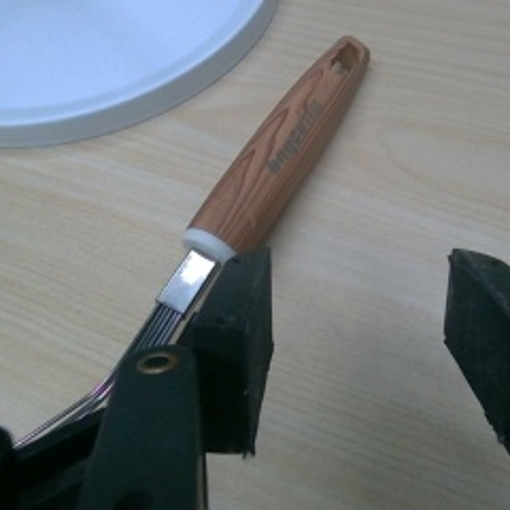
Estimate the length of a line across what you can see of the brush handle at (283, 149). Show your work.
Physical size ≈ 2.3 cm
Opposite edges: (256, 132), (309, 167)
Size in the image = √((309 − 256)² + (167 − 132)²) = 64 px
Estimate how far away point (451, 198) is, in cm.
17.2
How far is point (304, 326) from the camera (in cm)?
15.1
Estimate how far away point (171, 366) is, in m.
0.07
